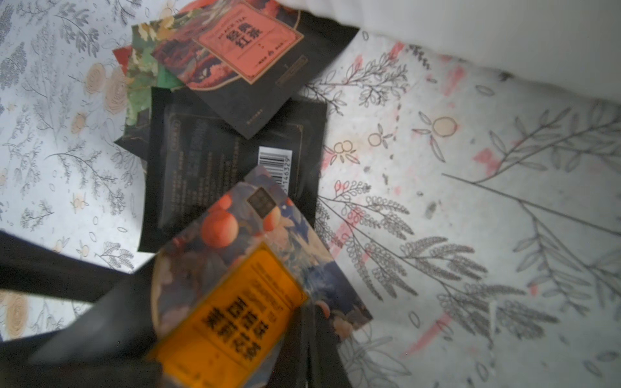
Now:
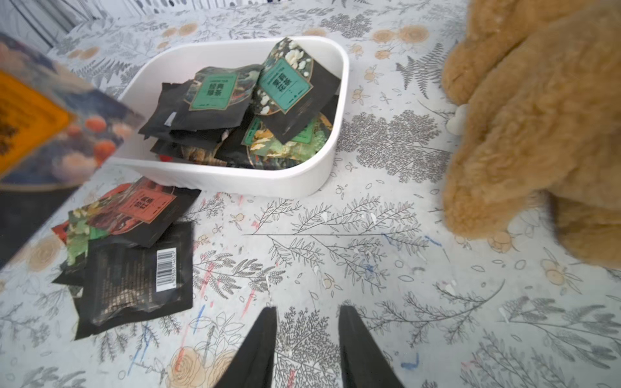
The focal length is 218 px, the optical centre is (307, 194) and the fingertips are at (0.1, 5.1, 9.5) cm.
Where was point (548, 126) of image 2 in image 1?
out of view
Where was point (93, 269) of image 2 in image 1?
[159, 145]
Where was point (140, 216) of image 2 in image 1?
[236, 63]
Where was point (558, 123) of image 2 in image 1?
out of view
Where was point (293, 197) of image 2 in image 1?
out of view
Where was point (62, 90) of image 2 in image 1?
out of view
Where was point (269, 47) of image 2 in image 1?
out of view
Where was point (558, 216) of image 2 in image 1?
out of view
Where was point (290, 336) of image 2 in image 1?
out of view
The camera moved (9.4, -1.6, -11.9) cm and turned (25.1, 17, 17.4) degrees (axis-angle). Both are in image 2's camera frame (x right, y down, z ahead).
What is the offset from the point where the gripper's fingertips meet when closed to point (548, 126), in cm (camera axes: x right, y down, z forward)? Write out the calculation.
Same point in image 1: out of view, so can't triangulate
Depth by eye ≈ 10.7 cm
Right of the camera ≈ 11.9 cm
Down from the camera ≈ -3.1 cm
From the fingertips = (right, down, depth) - fingertips = (11.9, -3.1, 10.7) - (0.1, 5.1, 9.5) = (11.8, -8.2, 1.2) cm
Would closing now pinch that exact spot? no
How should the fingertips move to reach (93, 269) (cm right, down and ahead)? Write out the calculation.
Same point in image 1: (159, 145)
Lens distortion: small
Corrected for the turn = (159, 145) rotated by (-25.1, -17, -17.4) degrees = (29, 320)
Disparity in x = 29 - 93 = -64 px
Pixels from centre = 29 - 307 = -278 px
Depth = (focal length * move right - pixels from centre * move ahead) / disparity = (218 * 9.4 - (-278) * (-11.9)) / (-64) = (2049.2 - 3308.2) / (-64) = -1259 / (-64) = 19.7 cm
Right of the camera ≈ -19.4 cm
Down from the camera ≈ 6.4 cm
From the fingertips = (right, down, depth) - fingertips = (-19.4, 6.4, 19.7) - (0.1, 5.1, 9.5) = (-19.5, 1.3, 10.2) cm
Would closing now pinch that exact spot? no
